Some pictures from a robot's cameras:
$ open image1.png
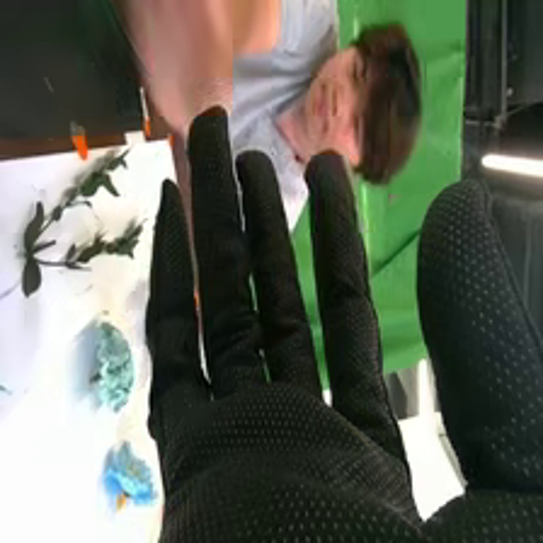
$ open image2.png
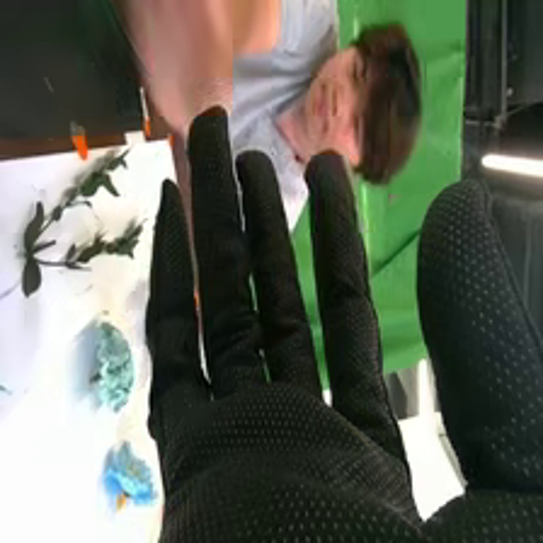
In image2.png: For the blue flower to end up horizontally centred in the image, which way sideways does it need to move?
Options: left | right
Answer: right
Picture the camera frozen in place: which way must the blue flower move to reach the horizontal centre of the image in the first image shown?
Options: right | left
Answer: right
